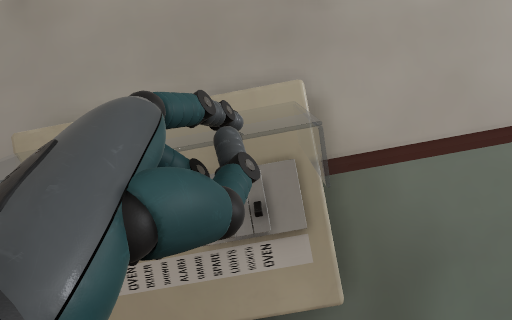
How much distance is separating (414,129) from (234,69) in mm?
239

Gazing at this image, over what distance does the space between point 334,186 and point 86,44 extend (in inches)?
14.49

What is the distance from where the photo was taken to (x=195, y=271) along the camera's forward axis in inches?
13.60

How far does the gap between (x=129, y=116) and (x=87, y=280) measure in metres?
0.059

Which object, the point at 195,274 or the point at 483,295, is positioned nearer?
the point at 195,274

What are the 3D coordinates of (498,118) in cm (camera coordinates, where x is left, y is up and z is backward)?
(-30.1, 5.2, -41.3)

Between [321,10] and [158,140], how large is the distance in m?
0.373

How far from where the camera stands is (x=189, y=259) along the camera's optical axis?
0.346 metres

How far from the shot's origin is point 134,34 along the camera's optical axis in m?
0.429

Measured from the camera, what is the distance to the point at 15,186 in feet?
0.272

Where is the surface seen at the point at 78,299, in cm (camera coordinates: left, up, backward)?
(3.8, -3.0, -7.0)

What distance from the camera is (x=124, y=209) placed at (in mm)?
92

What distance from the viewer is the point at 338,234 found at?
0.416 metres

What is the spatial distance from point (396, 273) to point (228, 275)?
0.216 m

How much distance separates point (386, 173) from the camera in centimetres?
41.5

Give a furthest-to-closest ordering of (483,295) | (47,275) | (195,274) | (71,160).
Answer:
1. (483,295)
2. (195,274)
3. (71,160)
4. (47,275)

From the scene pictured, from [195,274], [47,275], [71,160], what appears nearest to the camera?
[47,275]

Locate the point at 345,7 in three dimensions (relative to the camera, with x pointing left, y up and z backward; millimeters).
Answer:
(-113, 193, -420)

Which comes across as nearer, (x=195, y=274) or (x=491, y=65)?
(x=195, y=274)

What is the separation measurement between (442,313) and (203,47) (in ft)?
1.471

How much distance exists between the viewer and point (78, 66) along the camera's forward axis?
43.1cm

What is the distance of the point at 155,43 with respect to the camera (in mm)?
428

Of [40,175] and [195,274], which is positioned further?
[195,274]
